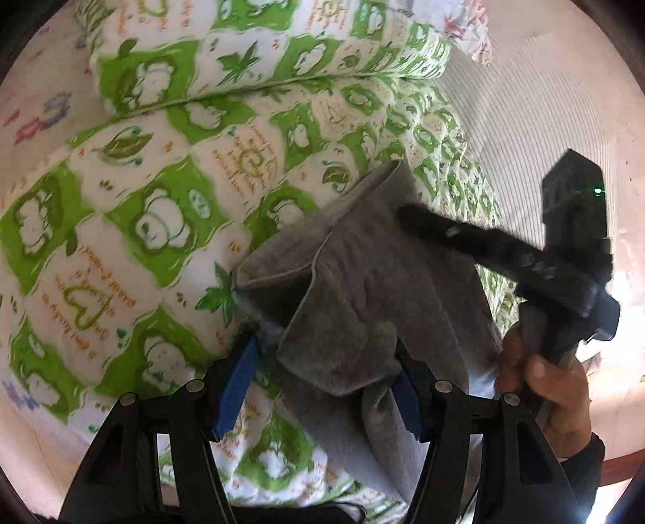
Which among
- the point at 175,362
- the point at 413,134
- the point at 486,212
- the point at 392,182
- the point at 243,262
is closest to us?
the point at 175,362

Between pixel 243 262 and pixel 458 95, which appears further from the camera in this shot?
pixel 458 95

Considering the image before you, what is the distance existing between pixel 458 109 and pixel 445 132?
206mm

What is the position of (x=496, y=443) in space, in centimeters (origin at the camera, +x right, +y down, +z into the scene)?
(5.6, 5.4, 4.8)

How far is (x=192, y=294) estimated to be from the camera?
9.5 centimetres

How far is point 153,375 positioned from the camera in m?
0.080

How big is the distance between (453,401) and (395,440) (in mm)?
65

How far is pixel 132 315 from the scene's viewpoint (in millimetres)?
77

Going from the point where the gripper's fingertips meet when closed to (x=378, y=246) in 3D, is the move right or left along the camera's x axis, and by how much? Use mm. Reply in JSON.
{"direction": "right", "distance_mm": 36}

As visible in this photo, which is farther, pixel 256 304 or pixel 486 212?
pixel 486 212

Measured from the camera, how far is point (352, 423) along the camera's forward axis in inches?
4.55

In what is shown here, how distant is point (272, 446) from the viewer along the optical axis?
106mm

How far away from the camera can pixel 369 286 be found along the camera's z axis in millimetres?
135

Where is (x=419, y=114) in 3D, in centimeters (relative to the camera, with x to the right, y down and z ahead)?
(10.5, -16.4, 20.6)

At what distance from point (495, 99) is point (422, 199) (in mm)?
369

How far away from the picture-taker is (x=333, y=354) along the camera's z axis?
0.334 feet

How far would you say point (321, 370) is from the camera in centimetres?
10.1

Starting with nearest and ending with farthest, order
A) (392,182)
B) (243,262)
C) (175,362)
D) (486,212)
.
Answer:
(175,362)
(243,262)
(392,182)
(486,212)

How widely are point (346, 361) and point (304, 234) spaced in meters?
0.065

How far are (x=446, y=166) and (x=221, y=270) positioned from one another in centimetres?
24.2

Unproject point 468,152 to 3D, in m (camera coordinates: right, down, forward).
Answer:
(0.216, -0.171, 0.281)

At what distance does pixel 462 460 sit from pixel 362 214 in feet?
0.438

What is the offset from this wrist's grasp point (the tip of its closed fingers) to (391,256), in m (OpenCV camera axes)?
(0.044, -0.044, 0.018)

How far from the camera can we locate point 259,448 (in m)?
0.102

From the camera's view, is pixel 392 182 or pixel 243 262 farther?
pixel 392 182

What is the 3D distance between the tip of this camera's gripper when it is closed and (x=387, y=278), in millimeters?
52

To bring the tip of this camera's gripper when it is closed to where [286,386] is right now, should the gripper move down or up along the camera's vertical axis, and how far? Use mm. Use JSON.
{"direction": "down", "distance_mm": 24}
